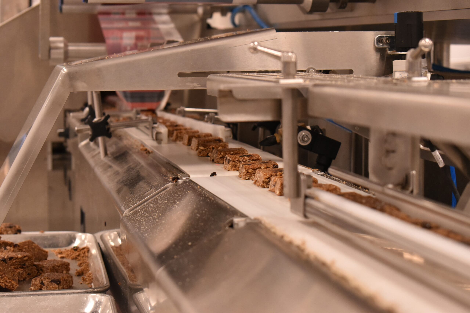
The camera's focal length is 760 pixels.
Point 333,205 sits 95 centimeters from the camera.
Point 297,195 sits 101 centimeters from the camera.
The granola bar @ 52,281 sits 130 centimeters from the camera.
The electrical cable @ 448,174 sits 136 centimeters from the camera.
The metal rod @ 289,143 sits 99 centimeters from the camera.
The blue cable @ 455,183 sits 154 centimeters from the camera.
